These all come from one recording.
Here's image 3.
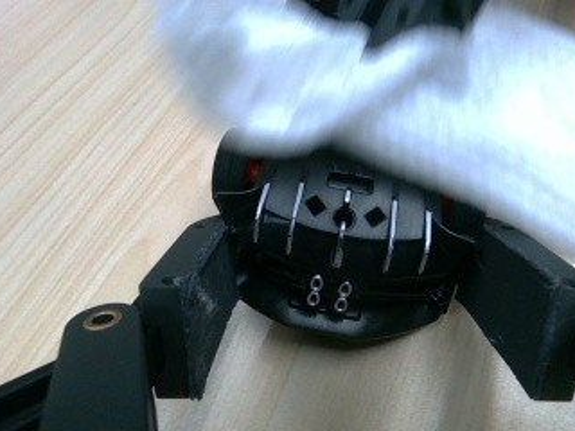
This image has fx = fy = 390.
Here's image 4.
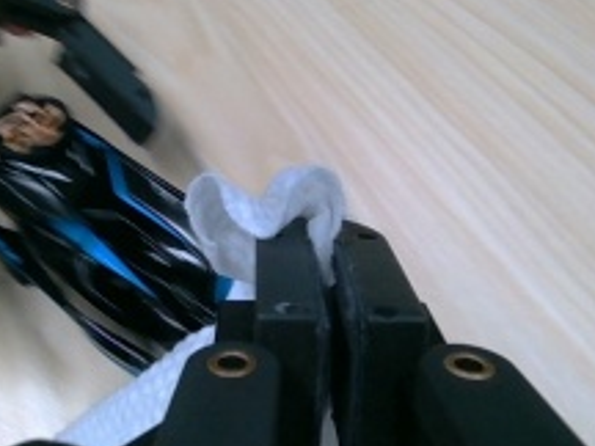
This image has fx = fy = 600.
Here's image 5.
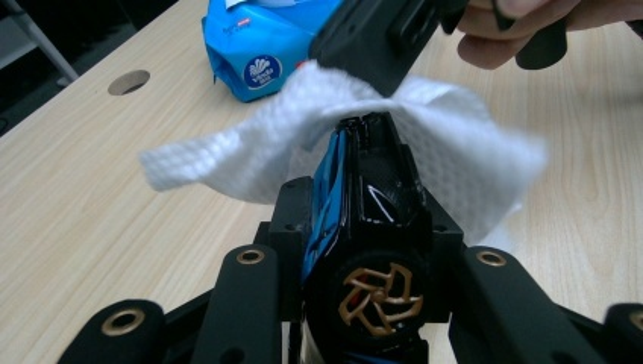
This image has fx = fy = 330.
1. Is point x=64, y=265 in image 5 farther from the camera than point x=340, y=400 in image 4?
Yes
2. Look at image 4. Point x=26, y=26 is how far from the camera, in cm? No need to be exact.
18
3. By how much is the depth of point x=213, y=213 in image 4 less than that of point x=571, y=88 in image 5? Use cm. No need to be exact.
15
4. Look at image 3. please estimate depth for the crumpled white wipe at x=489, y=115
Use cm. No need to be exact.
9
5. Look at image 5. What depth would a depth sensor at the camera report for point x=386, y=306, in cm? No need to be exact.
7
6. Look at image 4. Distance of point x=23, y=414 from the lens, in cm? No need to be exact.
17
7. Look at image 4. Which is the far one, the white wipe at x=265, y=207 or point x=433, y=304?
point x=433, y=304
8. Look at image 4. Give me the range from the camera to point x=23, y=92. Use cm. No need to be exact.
25
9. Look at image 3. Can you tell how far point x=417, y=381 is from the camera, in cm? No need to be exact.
10
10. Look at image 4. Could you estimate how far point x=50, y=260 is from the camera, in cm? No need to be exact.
16
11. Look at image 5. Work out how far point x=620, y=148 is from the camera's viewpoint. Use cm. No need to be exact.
23
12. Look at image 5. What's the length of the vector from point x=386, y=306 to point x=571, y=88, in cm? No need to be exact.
29
